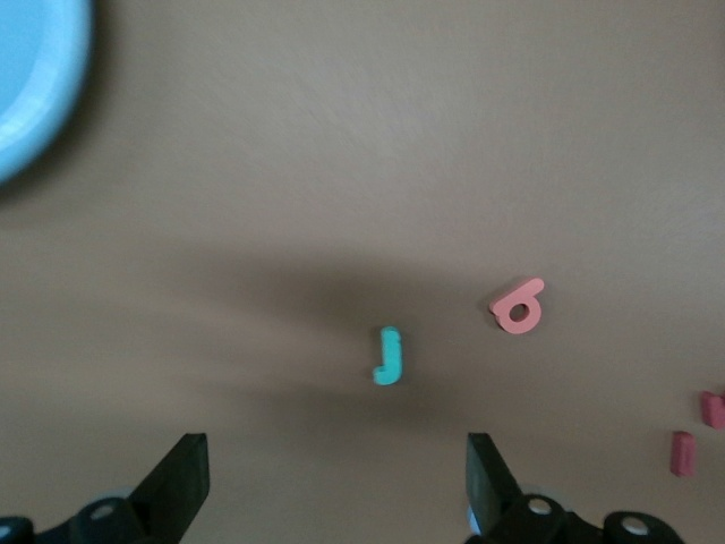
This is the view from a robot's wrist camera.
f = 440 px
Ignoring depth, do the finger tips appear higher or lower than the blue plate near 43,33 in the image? Lower
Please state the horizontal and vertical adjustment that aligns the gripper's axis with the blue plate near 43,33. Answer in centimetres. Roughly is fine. Left by 14 cm, up by 17 cm
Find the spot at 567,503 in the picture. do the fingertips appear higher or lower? Higher
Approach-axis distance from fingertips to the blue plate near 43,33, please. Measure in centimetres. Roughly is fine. 6 cm
